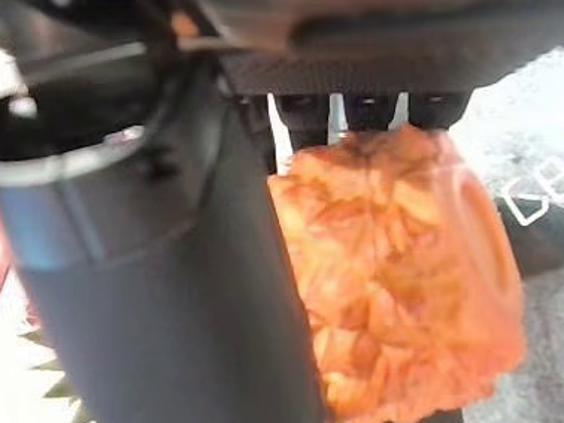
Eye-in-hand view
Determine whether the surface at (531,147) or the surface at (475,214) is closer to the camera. The surface at (475,214).
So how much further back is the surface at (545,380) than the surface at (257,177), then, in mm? 336 millimeters.
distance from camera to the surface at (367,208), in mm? 113 millimeters.
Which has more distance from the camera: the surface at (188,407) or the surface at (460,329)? The surface at (460,329).
